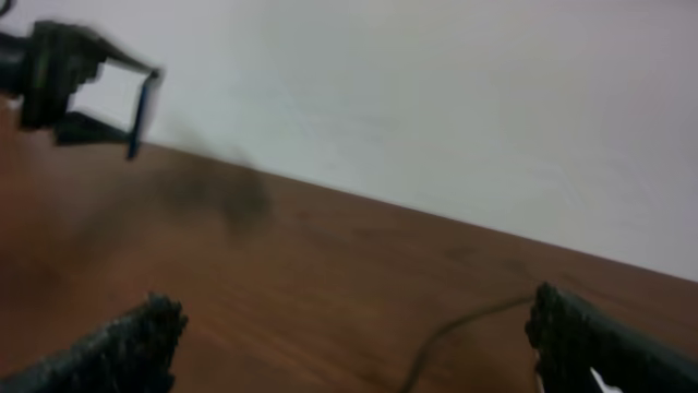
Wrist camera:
Can you tell how far the spot at pixel (242, 115) is from the camera? Round it.
=> 65 cm
Roughly how far is the spot at pixel (83, 296) from the spot at pixel (261, 94) in the actual scene? Round it.
=> 39 cm
In terms of distance to the camera, which is greater: the spot at pixel (577, 334) or the spot at pixel (83, 296)?
=> the spot at pixel (83, 296)
In this photo, does the spot at pixel (441, 307) lie less than 32 cm from the point the shot was taken from? Reply YES or NO.
=> NO
